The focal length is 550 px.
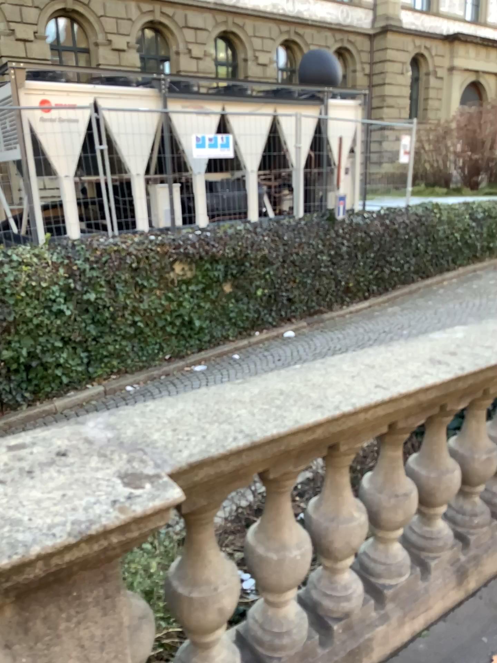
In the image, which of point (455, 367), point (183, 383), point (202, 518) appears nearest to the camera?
point (202, 518)

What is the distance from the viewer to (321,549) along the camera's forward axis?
1700mm

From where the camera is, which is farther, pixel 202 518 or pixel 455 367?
pixel 455 367

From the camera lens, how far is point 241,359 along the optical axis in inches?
68.2

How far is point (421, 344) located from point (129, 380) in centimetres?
99

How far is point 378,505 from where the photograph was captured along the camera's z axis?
186cm

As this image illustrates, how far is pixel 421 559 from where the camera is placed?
2062 millimetres

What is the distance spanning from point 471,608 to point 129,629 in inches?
63.0

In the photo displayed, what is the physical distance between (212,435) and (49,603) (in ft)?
1.44

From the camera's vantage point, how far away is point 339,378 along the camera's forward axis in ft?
5.11

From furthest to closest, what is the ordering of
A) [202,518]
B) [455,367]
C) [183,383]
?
[455,367]
[183,383]
[202,518]

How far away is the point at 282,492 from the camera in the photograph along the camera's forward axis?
153 centimetres

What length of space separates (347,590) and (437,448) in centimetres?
61

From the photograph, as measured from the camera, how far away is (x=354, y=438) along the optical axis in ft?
5.11

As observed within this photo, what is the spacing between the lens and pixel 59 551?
0.89m

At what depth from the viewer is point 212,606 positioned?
1.38 m

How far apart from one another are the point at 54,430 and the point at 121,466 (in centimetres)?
22

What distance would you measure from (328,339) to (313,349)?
13cm

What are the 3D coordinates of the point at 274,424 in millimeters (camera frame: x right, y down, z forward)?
(63, 233, 1265)

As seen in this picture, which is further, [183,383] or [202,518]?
[183,383]

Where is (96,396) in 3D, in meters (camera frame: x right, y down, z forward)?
(-0.39, 0.19, 1.41)

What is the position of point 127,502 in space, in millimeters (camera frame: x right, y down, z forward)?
(-212, 314, 960)
